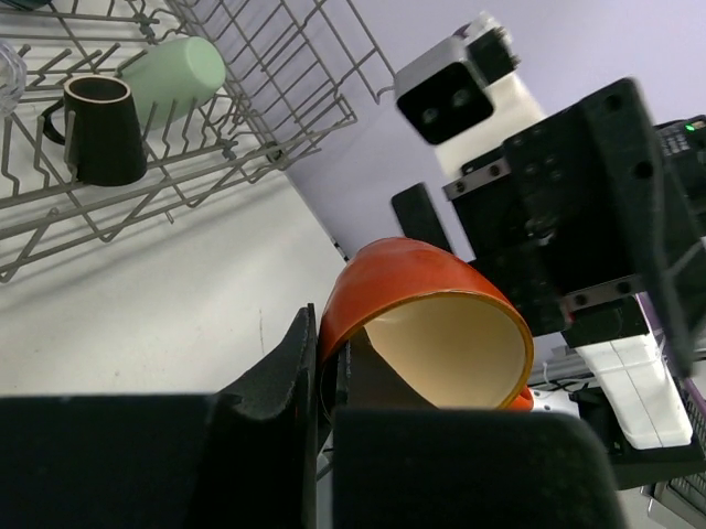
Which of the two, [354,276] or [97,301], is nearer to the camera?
[354,276]

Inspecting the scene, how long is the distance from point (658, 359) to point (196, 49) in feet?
1.676

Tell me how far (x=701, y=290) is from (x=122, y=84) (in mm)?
433

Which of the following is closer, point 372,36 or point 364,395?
point 364,395

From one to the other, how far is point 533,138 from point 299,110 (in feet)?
1.749

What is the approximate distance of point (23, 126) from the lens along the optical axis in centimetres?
40.3

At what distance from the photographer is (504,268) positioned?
0.224 metres

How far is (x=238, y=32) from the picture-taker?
649mm

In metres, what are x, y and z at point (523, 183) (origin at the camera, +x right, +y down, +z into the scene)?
(0.085, -0.041, 0.212)

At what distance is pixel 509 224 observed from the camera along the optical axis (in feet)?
0.762

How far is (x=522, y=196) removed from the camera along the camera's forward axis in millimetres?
215

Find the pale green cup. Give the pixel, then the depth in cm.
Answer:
(174,75), 43.2 cm

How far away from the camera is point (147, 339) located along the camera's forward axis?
0.435m

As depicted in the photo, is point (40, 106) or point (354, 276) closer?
point (354, 276)

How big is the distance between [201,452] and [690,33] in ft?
2.071

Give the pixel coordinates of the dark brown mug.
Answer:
(103, 131)

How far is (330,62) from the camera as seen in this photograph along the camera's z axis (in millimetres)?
631

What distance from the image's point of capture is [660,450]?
40.6 cm

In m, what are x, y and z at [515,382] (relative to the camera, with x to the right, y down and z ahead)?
(0.053, 0.037, 0.139)
